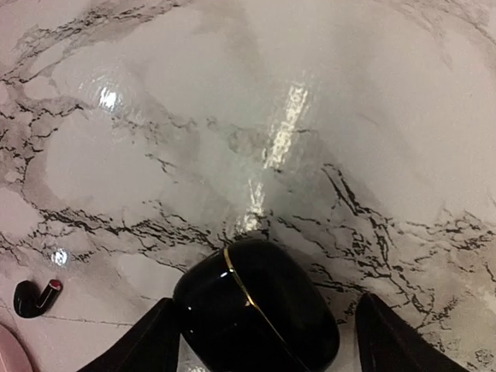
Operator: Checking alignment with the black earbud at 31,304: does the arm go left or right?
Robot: left
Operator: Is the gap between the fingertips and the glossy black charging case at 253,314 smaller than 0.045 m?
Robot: yes
